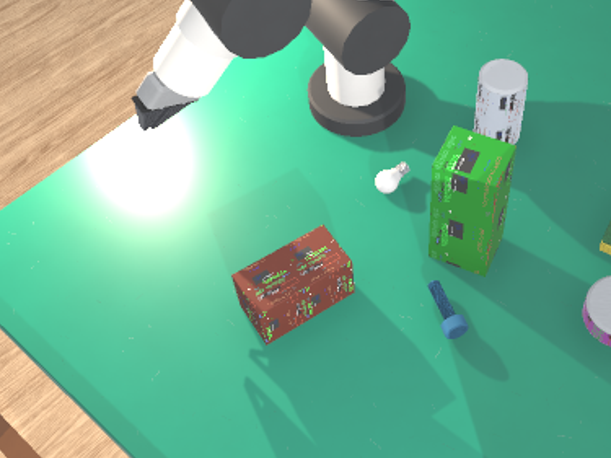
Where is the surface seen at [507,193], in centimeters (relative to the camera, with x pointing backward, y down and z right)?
(-102.5, -4.2, 24.1)

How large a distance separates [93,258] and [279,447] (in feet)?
1.168

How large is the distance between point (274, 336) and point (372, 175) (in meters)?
0.273

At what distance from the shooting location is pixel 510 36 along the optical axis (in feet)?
4.368

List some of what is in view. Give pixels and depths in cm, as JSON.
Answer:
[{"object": "can", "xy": [501, 100], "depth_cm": 111.6}, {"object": "box", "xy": [294, 284], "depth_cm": 102.7}]

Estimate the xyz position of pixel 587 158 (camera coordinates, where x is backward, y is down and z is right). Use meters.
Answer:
(-1.181, -0.097, 0.394)

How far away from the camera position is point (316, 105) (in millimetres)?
1235

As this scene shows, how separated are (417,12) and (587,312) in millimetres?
599

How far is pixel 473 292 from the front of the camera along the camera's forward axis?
1080 millimetres

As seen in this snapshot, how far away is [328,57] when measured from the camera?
1.176 meters

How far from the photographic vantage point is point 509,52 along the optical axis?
1.311 m

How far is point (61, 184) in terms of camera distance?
1.237 metres

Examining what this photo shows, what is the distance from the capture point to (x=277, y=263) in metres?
1.045

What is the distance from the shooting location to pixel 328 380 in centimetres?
103.5
